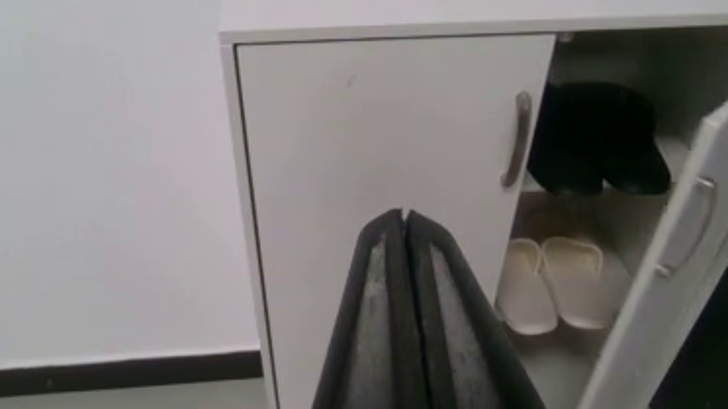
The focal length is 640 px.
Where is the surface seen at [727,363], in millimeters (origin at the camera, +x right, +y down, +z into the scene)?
(518, 226, 905)

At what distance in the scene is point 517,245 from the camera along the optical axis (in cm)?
86.7

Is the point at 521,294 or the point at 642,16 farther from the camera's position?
the point at 521,294

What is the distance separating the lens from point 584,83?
781mm

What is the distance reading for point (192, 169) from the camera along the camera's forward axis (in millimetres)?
857

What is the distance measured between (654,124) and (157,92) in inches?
22.94

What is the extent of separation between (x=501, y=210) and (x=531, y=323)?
249mm

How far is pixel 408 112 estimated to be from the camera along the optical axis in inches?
20.49

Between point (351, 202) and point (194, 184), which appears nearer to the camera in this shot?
point (351, 202)

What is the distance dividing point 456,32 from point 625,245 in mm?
541

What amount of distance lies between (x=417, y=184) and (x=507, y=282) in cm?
33.0

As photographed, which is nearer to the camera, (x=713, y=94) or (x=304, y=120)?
(x=304, y=120)

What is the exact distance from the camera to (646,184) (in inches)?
26.85

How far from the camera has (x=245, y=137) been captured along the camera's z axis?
0.50 m

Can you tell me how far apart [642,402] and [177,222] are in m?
0.69

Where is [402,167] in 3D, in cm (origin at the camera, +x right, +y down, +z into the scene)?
(3.2, -3.1, 55.3)

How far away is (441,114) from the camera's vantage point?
52.8 cm

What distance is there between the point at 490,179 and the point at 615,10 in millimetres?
165

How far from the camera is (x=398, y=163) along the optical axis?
1.806 ft

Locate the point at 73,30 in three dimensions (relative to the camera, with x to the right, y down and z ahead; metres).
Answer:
(-0.325, -0.194, 0.731)

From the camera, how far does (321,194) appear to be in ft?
1.82
